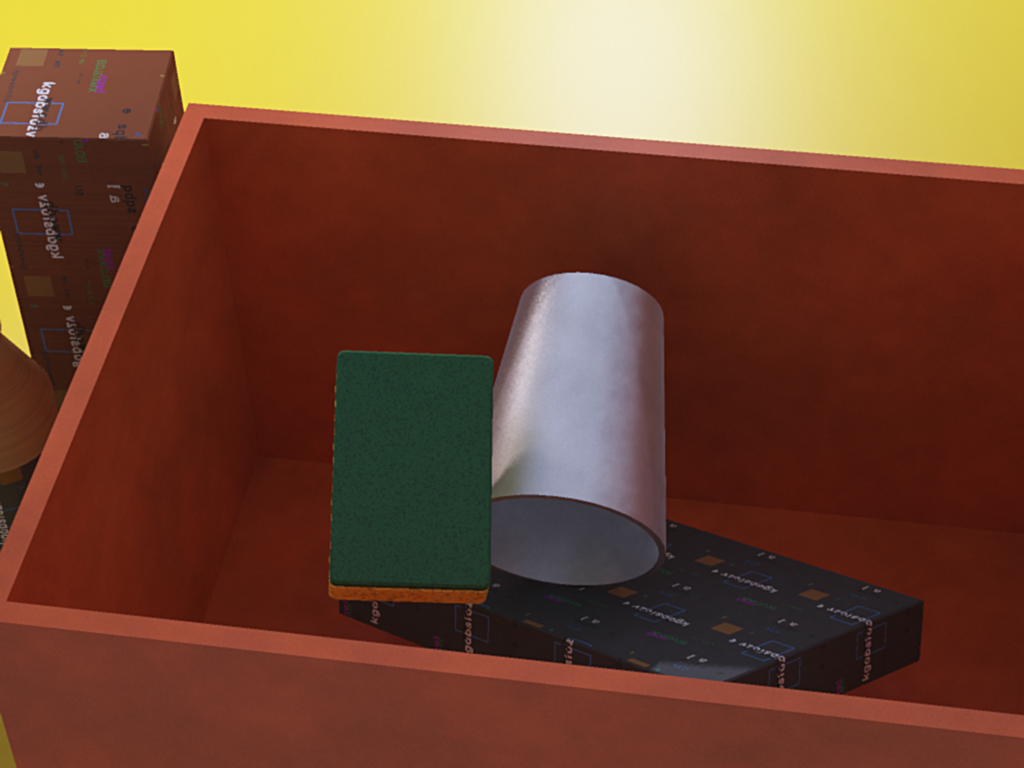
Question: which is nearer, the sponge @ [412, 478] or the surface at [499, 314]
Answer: The sponge @ [412, 478]

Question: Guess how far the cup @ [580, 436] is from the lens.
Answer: Roughly 1032 mm

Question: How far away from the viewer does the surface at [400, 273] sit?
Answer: Roughly 1175 mm

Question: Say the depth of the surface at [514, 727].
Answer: Roughly 919 mm

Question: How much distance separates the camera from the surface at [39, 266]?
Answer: Roughly 1186 mm

